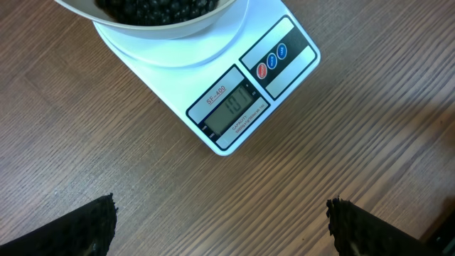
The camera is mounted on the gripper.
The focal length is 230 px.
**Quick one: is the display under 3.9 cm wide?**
Yep

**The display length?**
About 5.0 cm.

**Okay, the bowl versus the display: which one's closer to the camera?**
Should be the bowl.

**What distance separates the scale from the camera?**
About 22.1 cm from the camera.

